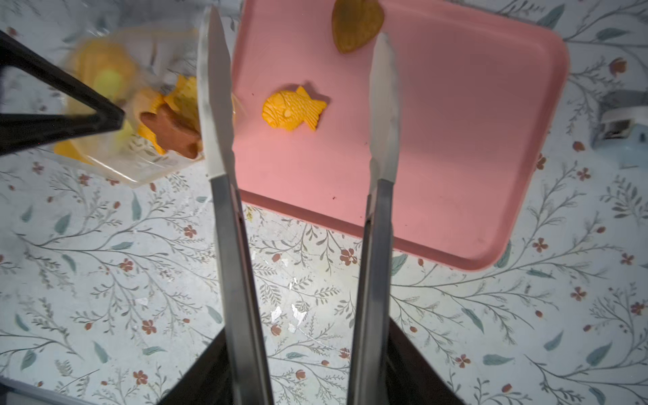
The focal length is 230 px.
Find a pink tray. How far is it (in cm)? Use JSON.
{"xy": [484, 66], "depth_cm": 21.9}
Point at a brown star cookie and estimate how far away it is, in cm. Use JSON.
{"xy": [176, 137], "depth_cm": 19.5}
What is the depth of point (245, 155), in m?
0.24
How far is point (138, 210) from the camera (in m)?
0.26
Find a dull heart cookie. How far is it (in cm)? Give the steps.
Location: (358, 16)
Edge pixels: (332, 26), (381, 26)
Size in pixels = 381 - 332 = 49 px
Actual size ≈ 4.6 cm
Distance = focal length * actual size / size in pixels = 230 * 4.6 / 49 = 21.6 cm
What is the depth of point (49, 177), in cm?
26.2
